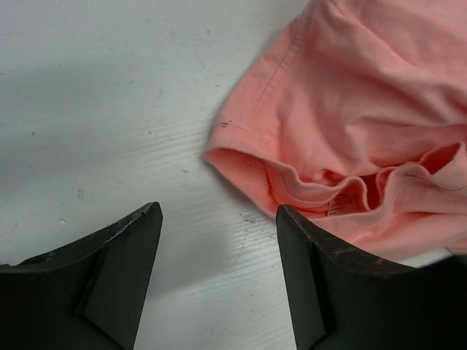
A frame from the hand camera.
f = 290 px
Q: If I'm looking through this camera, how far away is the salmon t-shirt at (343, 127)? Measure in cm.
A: It's about 19 centimeters away.
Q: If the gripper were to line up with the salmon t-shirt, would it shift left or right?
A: Looks like right.
